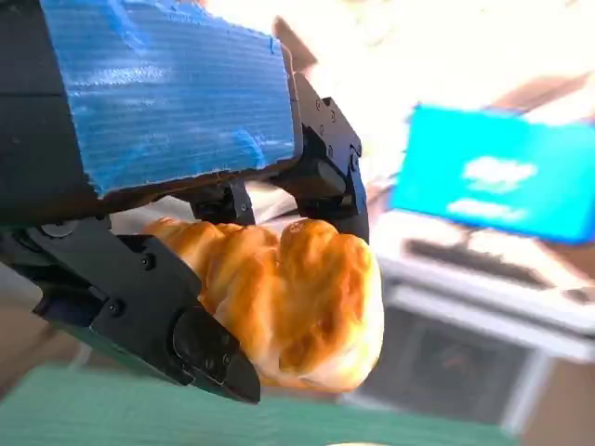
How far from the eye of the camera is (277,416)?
42.6 centimetres

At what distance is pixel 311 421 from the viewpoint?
0.432 meters

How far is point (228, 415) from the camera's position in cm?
40.7

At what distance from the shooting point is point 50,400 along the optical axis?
37.1cm

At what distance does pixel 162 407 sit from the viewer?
0.396 metres

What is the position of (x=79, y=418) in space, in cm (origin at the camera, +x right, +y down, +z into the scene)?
(-21.5, 19.1, 35.7)

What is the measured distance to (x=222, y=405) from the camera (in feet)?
1.382

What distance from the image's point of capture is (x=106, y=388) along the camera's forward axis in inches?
15.90

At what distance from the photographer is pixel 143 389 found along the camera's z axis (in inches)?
16.36

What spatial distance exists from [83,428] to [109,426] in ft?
0.073

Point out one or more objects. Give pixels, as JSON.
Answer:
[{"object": "roll", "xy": [297, 311]}]

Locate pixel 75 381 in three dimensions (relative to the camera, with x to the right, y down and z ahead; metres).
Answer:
(-0.247, 0.175, 0.405)
